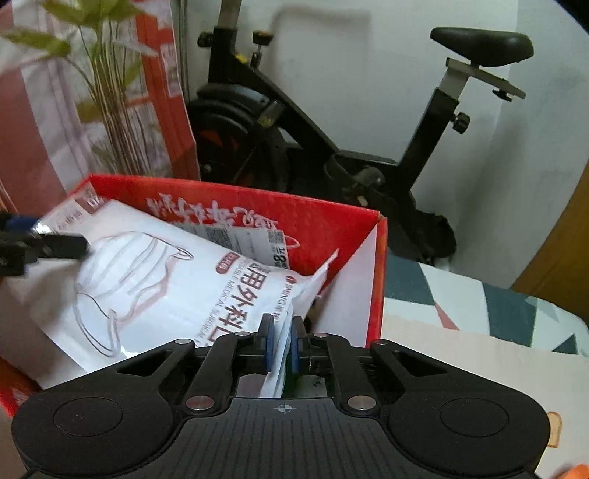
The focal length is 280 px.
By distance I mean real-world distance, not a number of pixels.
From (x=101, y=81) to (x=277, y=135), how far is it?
1.590 feet

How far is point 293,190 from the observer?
0.85 meters

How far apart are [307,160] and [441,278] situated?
54.3 centimetres

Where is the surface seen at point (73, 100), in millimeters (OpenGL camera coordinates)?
(-394, 294, -338)

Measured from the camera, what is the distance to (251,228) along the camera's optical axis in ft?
0.73

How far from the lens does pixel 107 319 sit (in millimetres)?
158

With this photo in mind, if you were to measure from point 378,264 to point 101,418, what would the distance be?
0.501 feet

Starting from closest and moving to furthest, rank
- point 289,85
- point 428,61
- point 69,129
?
point 69,129, point 428,61, point 289,85

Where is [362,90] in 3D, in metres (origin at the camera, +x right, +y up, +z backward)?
(0.256, 0.539, -0.745)

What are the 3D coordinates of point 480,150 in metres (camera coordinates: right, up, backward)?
(0.675, 0.363, -0.706)

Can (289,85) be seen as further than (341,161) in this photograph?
Yes

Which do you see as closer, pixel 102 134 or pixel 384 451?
pixel 384 451

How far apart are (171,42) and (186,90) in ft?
1.22

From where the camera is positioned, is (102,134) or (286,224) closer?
(286,224)

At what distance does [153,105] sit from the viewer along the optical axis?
20.64 inches

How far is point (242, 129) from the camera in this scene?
71.3 cm

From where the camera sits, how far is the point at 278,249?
0.752 ft

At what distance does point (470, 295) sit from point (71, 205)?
1.521 feet

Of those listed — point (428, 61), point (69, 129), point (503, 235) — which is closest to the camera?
point (69, 129)

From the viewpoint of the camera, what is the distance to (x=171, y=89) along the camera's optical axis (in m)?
0.55

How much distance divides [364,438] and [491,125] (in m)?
1.00

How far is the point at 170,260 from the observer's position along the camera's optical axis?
187 mm

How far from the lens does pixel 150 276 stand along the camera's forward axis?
0.18 m
